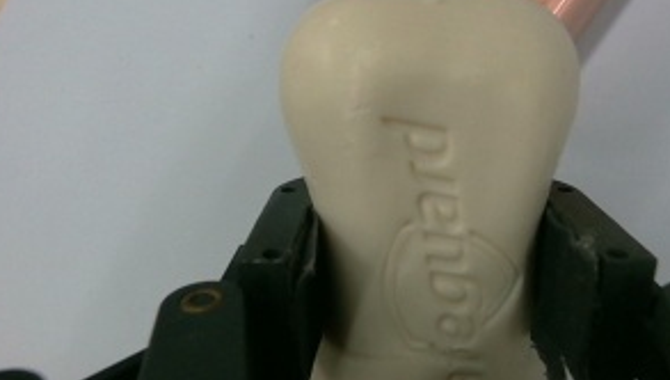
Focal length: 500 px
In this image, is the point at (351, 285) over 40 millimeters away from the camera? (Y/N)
Y
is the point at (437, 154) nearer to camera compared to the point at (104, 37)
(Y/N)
Y
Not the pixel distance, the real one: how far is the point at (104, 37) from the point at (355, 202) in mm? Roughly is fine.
232 millimeters
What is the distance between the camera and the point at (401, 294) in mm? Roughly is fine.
82 millimeters
